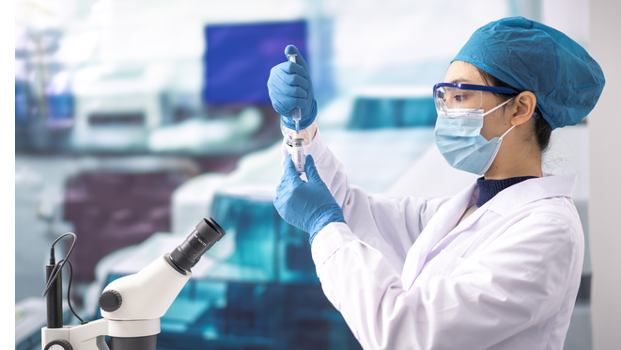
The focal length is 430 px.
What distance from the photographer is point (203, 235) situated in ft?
2.70

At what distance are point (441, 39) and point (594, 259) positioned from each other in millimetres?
944

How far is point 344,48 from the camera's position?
1.66m

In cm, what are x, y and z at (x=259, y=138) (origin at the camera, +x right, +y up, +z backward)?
(-20, 14, -172)

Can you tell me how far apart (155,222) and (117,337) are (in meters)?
1.02

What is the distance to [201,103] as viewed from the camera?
5.80ft

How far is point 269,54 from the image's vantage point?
171 centimetres

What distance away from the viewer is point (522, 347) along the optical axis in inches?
28.3

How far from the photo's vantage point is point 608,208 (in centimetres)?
147

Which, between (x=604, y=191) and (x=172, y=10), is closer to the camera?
(x=604, y=191)

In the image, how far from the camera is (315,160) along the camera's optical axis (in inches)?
43.9

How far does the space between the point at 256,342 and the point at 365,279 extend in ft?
3.73

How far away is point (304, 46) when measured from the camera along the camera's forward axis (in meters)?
1.69

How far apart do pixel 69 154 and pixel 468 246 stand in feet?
5.69

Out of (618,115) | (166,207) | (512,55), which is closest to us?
(512,55)

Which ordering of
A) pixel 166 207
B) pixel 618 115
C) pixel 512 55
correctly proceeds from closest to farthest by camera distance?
pixel 512 55 < pixel 618 115 < pixel 166 207

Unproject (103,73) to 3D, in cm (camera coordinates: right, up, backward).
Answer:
(-88, 43, -186)

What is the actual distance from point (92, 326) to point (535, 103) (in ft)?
3.16

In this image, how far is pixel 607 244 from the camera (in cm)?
147

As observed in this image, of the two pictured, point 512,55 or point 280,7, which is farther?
point 280,7

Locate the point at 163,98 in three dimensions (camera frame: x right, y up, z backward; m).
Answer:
(-0.61, 0.32, -1.80)

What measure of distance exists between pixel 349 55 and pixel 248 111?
448 millimetres

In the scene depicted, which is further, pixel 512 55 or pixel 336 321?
pixel 336 321
